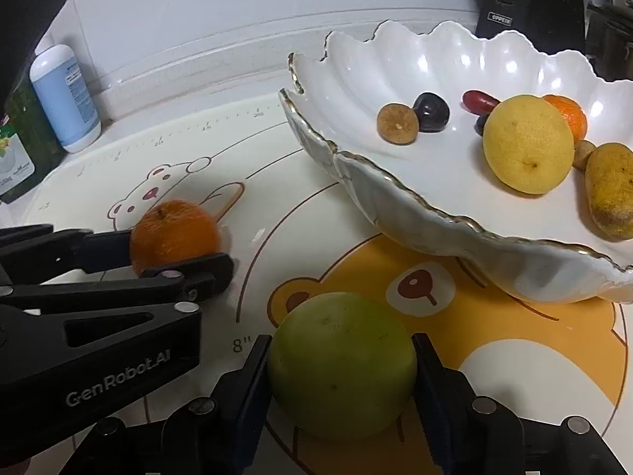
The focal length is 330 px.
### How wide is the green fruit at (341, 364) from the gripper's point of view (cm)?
4.3

